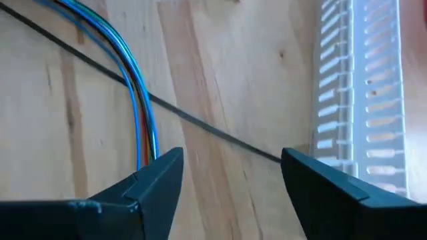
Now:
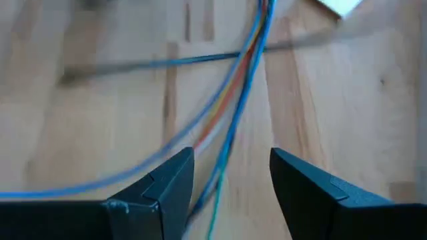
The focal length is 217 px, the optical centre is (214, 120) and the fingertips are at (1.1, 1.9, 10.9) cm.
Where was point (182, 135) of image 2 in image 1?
[89, 143]
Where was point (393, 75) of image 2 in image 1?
[290, 46]
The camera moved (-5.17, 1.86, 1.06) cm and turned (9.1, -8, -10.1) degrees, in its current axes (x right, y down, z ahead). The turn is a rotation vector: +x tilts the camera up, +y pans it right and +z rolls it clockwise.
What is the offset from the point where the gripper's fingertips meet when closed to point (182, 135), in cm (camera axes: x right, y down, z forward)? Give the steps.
In image 1: (89, 143)
Lens distortion: small
Without the rotation = (89, 143) rotated by (-9.1, 8, 10.1) degrees = (119, 157)
Disparity in x = 119 - 182 = -63 px
Pixels from centre = 119 - 214 = -95 px
Depth = (focal length * move right - pixels from centre * move ahead) / disparity = (217 * (-5.17) - (-95) * 1.06) / (-63) = (-1121.89 - (-100.7)) / (-63) = -1021.19 / (-63) = 16.2 cm
Right of the camera = (x - centre x) * depth / focal length = (182 - 214) * 16.2 / 217 = -2.4 cm
Down from the camera = (y - centre y) * depth / focal length = (135 - 120) * 16.2 / 217 = 1.1 cm
Offset = (right, down, depth) - fingertips = (-2.4, 1.1, 16.2) - (1.1, 1.9, 10.9) = (-3.5, -0.8, 5.3) cm
Would the fingertips close on that exact spot? no
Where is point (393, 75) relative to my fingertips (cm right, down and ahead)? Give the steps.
In image 1: (290, 46)
Lens distortion: small
Without the rotation = (290, 46) rotated by (-9.1, 8, 10.1) degrees = (332, 97)
Disparity in x = 332 - 393 = -61 px
Pixels from centre = 332 - 214 = 118 px
Depth = (focal length * move right - pixels from centre * move ahead) / disparity = (217 * (-5.17) - 118 * 1.06) / (-61) = (-1121.89 - 125.08) / (-61) = -1246.97 / (-61) = 20.4 cm
Right of the camera: about 17.1 cm
Down from the camera: about -4.3 cm
Offset = (right, down, depth) - fingertips = (17.1, -4.3, 20.4) - (1.1, 1.9, 10.9) = (16.0, -6.2, 9.5) cm
Would the fingertips close on that exact spot? no
